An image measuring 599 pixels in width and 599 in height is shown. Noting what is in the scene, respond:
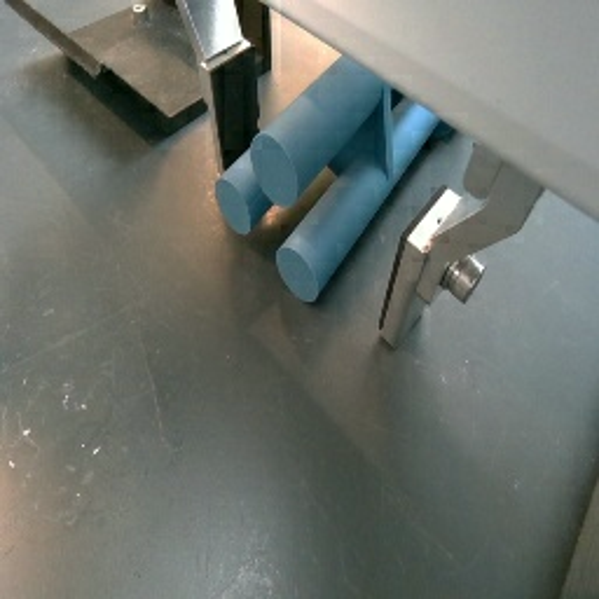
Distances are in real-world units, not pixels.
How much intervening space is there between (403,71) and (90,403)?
0.383ft

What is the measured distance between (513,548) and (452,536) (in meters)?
0.016

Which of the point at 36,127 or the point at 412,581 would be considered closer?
the point at 412,581

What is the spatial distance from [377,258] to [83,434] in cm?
11.6

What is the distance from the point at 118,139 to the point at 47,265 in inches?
2.77

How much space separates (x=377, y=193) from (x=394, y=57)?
2.95 inches

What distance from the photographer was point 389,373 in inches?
4.86

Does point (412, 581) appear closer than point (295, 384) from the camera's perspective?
Yes

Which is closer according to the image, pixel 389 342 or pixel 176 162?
pixel 389 342

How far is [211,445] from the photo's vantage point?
0.367ft

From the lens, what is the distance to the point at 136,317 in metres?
0.136

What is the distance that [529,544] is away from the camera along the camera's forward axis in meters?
0.098

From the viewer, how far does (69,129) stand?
199mm

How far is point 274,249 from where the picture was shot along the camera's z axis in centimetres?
15.3

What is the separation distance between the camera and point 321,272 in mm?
128

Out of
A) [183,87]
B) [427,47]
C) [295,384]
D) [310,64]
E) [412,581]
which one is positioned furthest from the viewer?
[310,64]

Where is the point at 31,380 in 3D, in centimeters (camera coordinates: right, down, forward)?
(-8.9, 2.1, 12.3)

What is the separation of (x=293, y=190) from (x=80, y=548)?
9.6 centimetres

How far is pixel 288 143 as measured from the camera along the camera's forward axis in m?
0.104

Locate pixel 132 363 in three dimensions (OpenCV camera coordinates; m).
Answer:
(-0.056, 0.017, 0.126)

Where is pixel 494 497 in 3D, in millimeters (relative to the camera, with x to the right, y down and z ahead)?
(58, 42, 103)

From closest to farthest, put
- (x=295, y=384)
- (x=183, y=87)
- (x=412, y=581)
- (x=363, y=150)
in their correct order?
(x=412, y=581) → (x=295, y=384) → (x=363, y=150) → (x=183, y=87)

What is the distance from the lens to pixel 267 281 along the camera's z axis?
14.4cm
